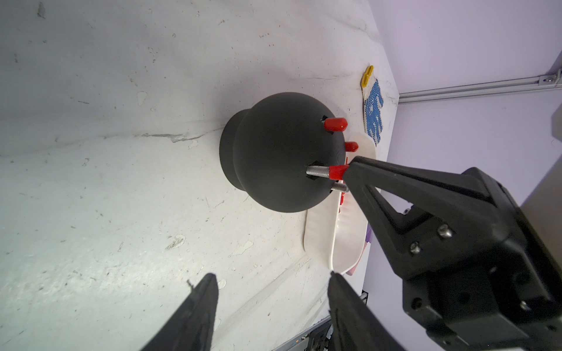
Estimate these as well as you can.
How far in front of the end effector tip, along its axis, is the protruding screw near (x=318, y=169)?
8.0 cm
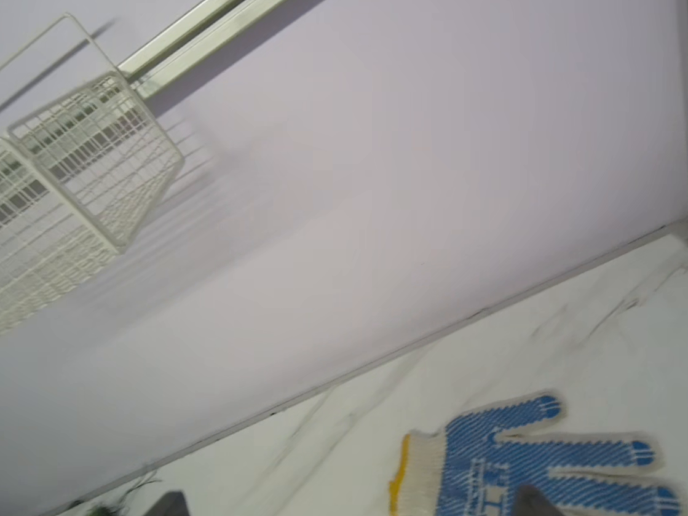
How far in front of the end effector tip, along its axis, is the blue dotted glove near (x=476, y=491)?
18.2 cm
